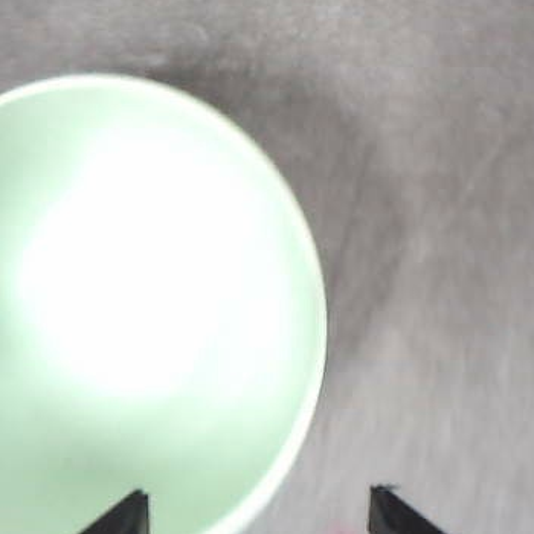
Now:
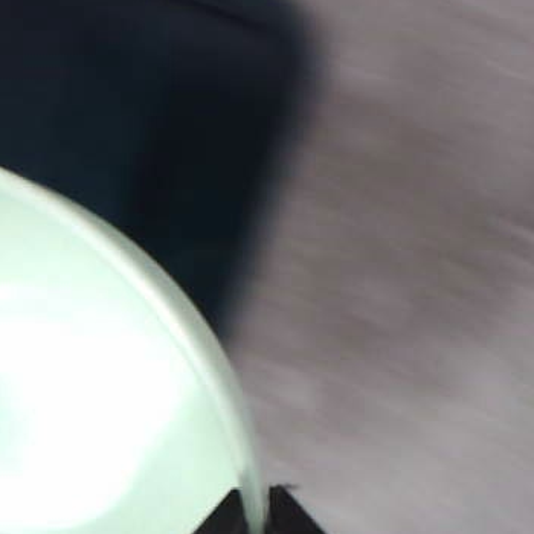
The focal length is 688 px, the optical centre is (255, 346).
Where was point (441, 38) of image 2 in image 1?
out of view
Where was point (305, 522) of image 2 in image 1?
on the gripper
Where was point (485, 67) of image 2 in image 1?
out of view
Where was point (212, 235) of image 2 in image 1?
out of view
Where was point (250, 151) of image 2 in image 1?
out of view
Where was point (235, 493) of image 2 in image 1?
on the gripper
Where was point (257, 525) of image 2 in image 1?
on the gripper
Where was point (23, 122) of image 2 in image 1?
out of view
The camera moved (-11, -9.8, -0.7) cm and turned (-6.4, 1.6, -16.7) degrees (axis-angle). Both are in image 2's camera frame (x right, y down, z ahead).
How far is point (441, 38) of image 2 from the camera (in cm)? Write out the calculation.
Same point in image 1: out of view, so can't triangulate
Depth ≈ 23.1 cm
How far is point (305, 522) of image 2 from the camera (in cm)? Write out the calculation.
Same point in image 1: it moves with the camera, so can't triangulate
Depth ≈ 11.0 cm
